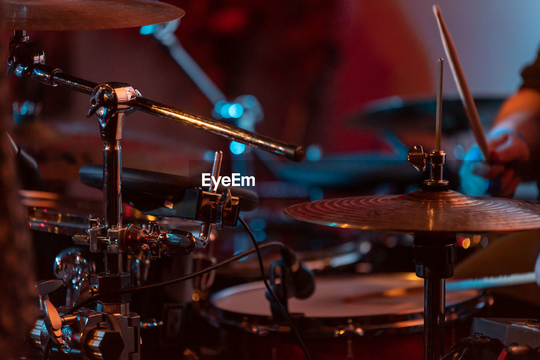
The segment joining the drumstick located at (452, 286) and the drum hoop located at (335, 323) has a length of 23.0 cm.
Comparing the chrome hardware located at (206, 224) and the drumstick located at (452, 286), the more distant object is the drumstick.
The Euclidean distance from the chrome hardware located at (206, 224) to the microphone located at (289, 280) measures 19.4 cm.
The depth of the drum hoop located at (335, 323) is 96.4 cm.
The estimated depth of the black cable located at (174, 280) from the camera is 87.8 cm.
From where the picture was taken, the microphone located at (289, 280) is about 100.6 cm away.
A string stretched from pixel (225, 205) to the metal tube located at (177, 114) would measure 10.5 cm.
